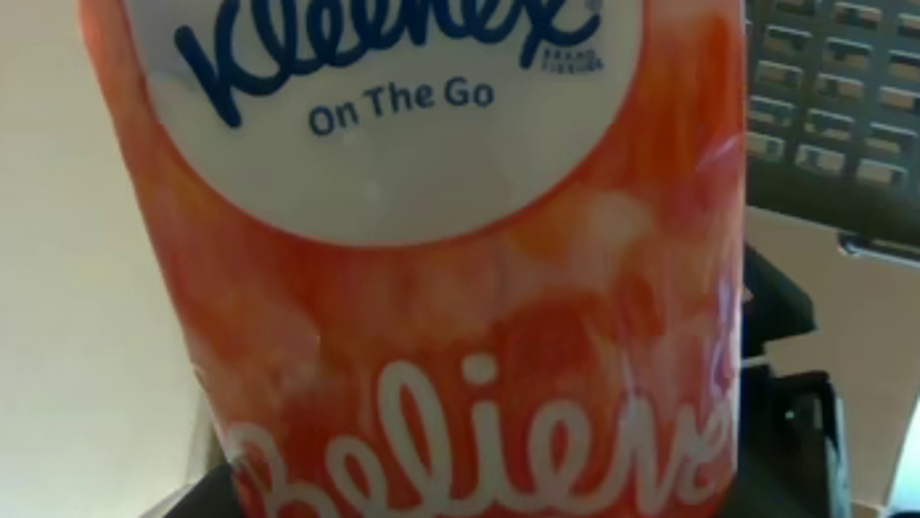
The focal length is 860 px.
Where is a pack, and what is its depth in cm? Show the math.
Location: (442, 162)
Opposite edges: (157, 255), (740, 210)
Span in the image = sqrt((740 - 157)^2 + (255 - 210)^2) = 585 px
Actual span: about 4.8 cm
Depth = focal length * actual span / span in the image = 860 * 4.8 / 585 = 7.1 cm
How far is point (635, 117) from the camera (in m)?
0.065
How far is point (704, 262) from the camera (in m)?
0.069
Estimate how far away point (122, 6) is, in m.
0.063
